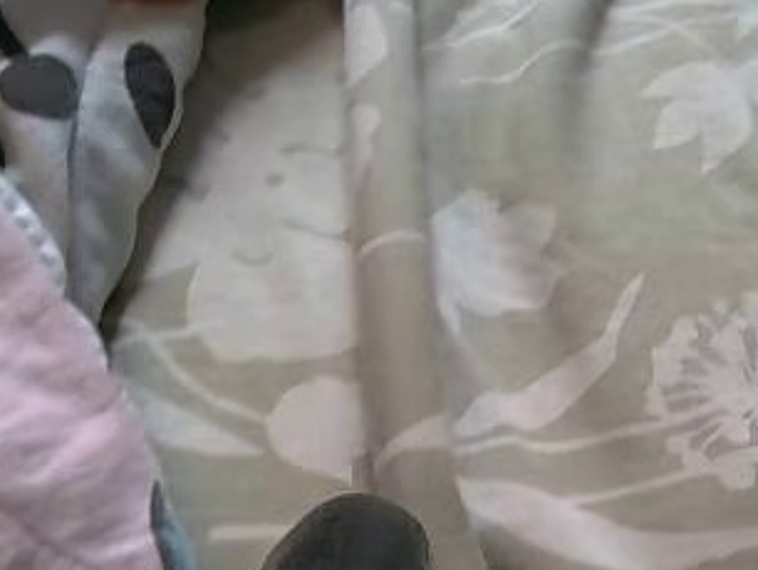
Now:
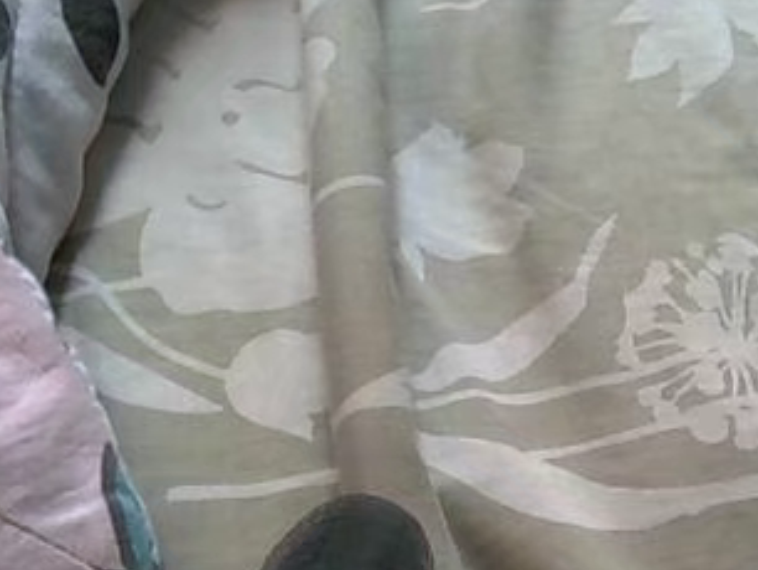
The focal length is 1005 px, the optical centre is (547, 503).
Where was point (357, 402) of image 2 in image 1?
[399, 445]
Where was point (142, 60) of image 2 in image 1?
[192, 128]
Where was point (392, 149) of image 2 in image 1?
[430, 209]
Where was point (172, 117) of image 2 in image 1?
[220, 179]
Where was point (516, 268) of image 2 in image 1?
[548, 323]
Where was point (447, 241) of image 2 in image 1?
[481, 297]
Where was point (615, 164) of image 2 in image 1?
[642, 226]
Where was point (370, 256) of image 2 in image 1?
[411, 307]
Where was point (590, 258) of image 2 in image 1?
[619, 314]
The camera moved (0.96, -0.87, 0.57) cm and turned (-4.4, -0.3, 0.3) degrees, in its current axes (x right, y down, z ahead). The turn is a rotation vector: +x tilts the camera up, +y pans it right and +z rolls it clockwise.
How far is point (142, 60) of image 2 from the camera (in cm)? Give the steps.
Match in image 1: (192, 128)
Lens distortion: small
Corrected for the turn = (192, 128) rotated by (4.4, 0.3, -0.3) degrees = (184, 40)
Parallax in x = 184 − 142 = 42 px
Pixels from centre = 184 − 547 = -363 px
Depth = (focal length × move right − pixels from centre × move ahead) ÷ parallax = (1005 × 0.96 − (-363) × 0.57) ÷ 42 = (964.8 − (-206.91)) ÷ 42 = 1171.71 ÷ 42 = 27.9 cm
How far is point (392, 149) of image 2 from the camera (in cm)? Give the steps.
Match in image 1: (430, 209)
Lens distortion: small
Corrected for the turn = (430, 209) rotated by (4.4, 0.3, -0.3) degrees = (431, 124)
Parallax in x = 431 − 392 = 39 px
Pixels from centre = 431 − 547 = -116 px
Depth = (focal length × move right − pixels from centre × move ahead) ÷ parallax = (1005 × 0.96 − (-116) × 0.57) ÷ 39 = (964.8 − (-66.12)) ÷ 39 = 1030.92 ÷ 39 = 26.4 cm
